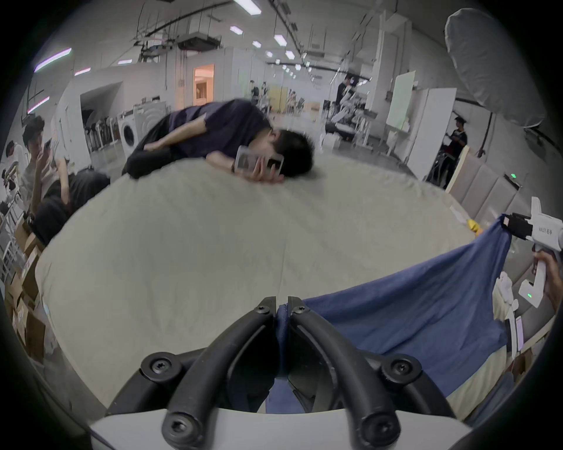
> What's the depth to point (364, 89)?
413.8 cm
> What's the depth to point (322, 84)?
451.1 cm
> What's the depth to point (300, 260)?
31.6 cm
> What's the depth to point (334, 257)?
32.7 cm
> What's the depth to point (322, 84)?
449.5 cm
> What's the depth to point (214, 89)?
480.8 cm
